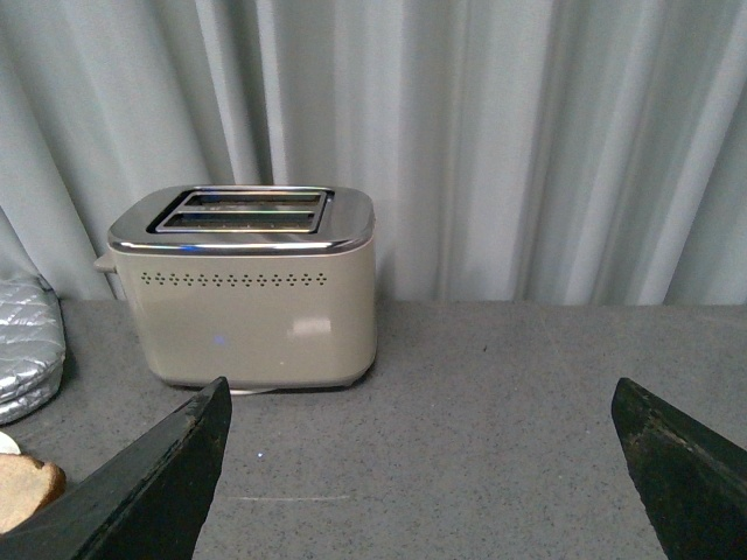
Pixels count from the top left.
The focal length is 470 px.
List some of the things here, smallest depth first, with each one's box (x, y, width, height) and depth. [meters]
- bread slice: [0, 454, 67, 80]; 0.375 m
- beige toaster: [96, 186, 281, 205]; 0.422 m
- white plate: [0, 432, 21, 23]; 0.440 m
- silver quilted oven mitt: [0, 278, 65, 147]; 0.531 m
- white curtain: [0, 0, 747, 304]; 0.590 m

